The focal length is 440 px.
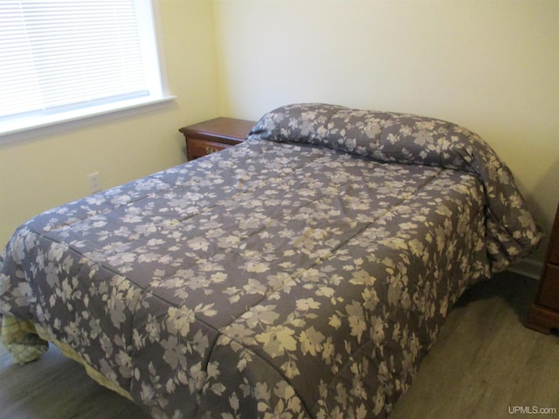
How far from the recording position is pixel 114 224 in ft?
5.50

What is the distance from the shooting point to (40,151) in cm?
245

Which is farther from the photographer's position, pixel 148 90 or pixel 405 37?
pixel 148 90

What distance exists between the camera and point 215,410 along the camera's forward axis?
1.09 metres

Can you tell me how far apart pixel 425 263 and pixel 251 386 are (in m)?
0.82

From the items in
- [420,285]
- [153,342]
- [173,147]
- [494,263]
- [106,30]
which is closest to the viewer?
[153,342]

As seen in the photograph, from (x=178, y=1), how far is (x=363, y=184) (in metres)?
1.88

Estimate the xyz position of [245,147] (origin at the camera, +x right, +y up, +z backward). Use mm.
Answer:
(-194, 355, -2527)

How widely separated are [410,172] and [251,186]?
764mm

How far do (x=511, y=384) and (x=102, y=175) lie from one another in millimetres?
2478

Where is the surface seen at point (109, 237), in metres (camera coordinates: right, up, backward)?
(-0.61, -0.10, -1.58)

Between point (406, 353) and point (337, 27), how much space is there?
195 cm

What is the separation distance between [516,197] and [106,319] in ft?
5.89

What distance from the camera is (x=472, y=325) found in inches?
80.5

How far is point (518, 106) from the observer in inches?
86.0

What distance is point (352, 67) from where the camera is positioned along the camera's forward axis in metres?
2.65

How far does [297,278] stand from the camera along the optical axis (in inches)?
51.3

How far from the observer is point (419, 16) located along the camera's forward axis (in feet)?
7.62

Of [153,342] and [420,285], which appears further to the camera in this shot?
[420,285]

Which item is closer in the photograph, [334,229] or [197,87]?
[334,229]

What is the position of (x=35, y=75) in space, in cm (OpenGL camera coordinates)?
(-136, 74, -243)

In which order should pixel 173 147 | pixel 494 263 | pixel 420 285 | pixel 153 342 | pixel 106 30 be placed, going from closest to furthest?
pixel 153 342
pixel 420 285
pixel 494 263
pixel 106 30
pixel 173 147

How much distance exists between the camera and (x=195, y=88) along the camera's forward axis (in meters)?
3.19
